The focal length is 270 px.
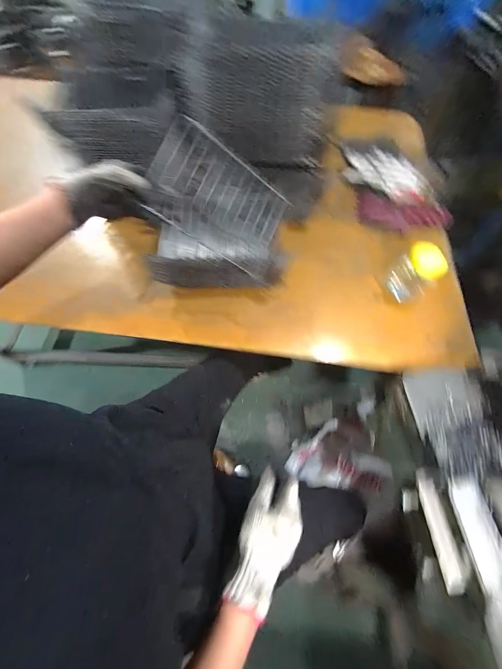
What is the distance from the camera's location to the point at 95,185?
1.263ft

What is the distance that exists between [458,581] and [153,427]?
430mm

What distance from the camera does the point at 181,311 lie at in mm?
602

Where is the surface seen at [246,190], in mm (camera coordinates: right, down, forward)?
(-9, -283, 525)

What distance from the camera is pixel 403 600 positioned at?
0.74 meters

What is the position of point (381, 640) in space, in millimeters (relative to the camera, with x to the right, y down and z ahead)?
(401, 944, 823)

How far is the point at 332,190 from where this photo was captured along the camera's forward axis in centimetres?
78.8

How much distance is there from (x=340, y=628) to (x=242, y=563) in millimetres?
974

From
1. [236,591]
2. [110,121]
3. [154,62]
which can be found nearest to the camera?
[236,591]

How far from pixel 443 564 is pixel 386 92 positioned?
179.9 cm

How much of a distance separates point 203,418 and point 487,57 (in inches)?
83.34

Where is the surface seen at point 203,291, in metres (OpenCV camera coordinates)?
(-0.113, -0.101, 0.637)

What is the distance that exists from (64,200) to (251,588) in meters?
0.53

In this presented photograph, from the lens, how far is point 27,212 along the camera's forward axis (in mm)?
355

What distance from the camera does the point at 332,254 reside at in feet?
2.38

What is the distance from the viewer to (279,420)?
3.838 ft

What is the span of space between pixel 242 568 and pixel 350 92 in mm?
1867

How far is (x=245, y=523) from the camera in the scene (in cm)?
32.2

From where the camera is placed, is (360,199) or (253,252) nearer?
(253,252)

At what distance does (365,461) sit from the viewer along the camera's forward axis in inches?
34.04

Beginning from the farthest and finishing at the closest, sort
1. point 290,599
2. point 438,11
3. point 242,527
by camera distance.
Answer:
1. point 438,11
2. point 290,599
3. point 242,527

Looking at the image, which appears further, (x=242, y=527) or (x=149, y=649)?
(x=242, y=527)

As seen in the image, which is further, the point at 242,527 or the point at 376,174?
the point at 376,174
